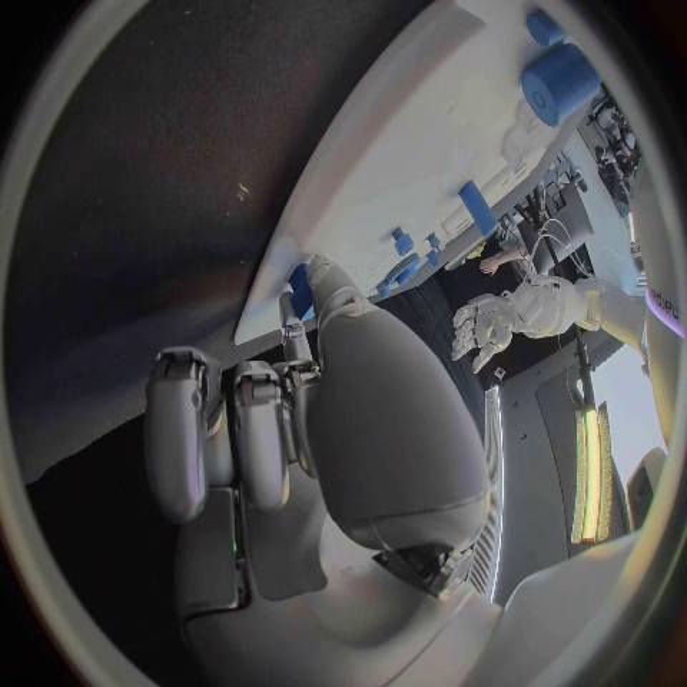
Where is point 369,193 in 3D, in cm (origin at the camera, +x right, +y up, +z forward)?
(1.4, 5.3, 7.6)

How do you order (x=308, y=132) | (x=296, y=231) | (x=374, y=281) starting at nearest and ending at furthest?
(x=308, y=132), (x=296, y=231), (x=374, y=281)

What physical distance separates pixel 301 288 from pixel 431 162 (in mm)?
92

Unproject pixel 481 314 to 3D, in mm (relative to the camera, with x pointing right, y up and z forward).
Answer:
(307, 50, 347)

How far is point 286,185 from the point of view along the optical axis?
71 millimetres

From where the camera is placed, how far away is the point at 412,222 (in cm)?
12.9

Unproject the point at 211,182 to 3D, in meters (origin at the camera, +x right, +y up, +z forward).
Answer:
(-0.044, 0.044, 0.049)

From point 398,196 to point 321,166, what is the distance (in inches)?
1.82

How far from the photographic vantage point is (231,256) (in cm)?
8.5

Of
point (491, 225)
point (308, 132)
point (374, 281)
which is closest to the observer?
point (308, 132)

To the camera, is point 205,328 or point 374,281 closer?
point 205,328

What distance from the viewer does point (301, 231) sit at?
8.2cm

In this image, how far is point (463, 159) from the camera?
0.268ft

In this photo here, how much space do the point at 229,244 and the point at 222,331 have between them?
0.078 m

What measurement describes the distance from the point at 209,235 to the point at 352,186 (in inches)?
2.41

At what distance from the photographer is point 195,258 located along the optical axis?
69 millimetres

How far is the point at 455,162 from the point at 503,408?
2.781 metres

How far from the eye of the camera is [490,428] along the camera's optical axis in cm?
175.3

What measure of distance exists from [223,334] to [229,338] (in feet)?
0.041

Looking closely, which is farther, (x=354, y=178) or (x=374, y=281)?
(x=374, y=281)

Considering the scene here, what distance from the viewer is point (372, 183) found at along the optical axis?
7.0cm

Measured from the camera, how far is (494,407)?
192.1cm

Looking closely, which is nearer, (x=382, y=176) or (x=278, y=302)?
(x=382, y=176)
